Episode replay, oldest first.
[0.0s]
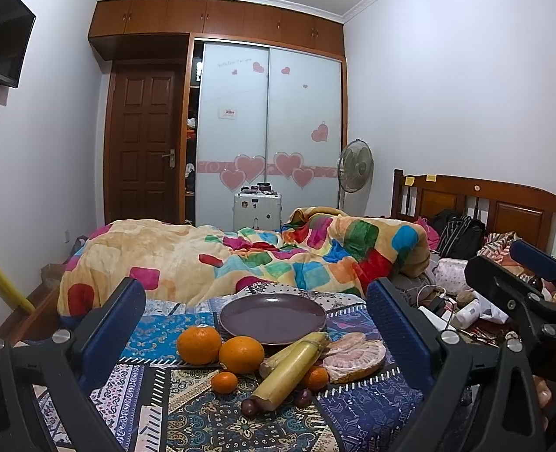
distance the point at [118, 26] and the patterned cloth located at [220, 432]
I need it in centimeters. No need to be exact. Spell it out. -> two hundred seventy-seven centimetres
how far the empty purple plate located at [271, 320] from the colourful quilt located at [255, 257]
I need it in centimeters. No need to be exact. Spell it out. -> forty-eight centimetres
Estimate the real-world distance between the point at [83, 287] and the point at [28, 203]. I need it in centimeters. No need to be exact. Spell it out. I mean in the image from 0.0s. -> one hundred ten centimetres
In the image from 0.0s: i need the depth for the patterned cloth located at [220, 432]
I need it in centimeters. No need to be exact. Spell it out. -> twenty-two centimetres
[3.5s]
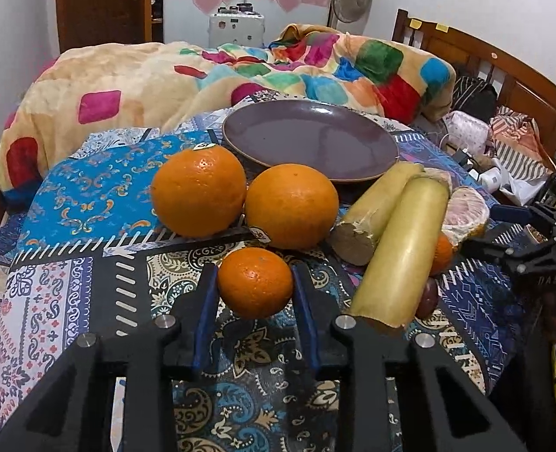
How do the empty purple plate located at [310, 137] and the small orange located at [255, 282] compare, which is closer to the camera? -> the small orange
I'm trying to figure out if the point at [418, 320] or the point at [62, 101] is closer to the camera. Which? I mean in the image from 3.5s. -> the point at [418, 320]
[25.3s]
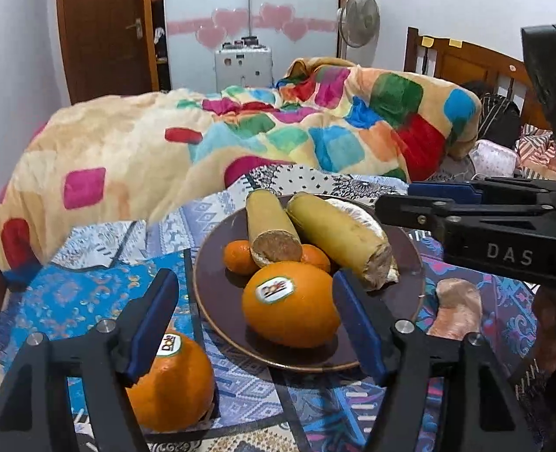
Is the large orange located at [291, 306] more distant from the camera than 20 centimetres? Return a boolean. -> false
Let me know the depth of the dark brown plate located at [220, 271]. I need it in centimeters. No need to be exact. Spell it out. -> twenty-two centimetres
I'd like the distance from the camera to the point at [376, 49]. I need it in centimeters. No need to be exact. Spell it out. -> one hundred fifty-four centimetres
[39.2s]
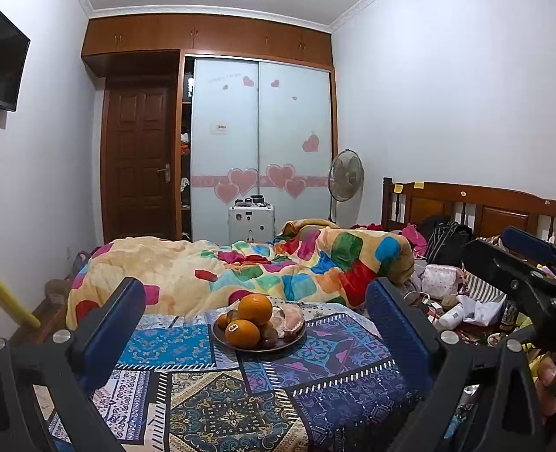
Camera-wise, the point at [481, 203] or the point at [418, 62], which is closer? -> the point at [481, 203]
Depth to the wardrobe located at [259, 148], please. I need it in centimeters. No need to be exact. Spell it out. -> two hundred thirty-six centimetres
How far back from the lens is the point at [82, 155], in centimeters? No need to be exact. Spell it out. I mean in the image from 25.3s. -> forty-two centimetres
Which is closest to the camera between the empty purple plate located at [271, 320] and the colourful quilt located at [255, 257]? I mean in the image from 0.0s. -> the empty purple plate
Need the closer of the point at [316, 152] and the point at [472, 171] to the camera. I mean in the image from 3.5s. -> the point at [316, 152]
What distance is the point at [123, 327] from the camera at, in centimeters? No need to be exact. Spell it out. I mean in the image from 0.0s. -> nine centimetres
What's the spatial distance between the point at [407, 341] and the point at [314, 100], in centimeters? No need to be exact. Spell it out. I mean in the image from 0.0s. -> two hundred fifty-eight centimetres
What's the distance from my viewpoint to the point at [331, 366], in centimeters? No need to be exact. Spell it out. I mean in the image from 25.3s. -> fifteen centimetres
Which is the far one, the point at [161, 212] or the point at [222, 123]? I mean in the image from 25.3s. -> the point at [222, 123]
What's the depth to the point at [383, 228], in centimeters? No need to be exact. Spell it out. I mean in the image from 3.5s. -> sixteen centimetres
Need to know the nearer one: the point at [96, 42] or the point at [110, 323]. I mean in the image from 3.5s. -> the point at [110, 323]
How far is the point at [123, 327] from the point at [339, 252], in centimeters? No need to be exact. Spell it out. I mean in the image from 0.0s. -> ninety-five centimetres
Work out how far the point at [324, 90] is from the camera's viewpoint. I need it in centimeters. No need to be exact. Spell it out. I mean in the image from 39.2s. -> two hundred forty-five centimetres
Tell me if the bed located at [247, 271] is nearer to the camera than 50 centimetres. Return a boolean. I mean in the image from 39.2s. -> false
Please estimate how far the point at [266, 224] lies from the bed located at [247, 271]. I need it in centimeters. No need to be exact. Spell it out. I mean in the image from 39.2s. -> one hundred nine centimetres
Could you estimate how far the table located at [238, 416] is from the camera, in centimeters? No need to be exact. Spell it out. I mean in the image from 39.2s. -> thirty centimetres
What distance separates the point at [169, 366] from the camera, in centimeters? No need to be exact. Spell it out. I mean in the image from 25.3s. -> twelve centimetres
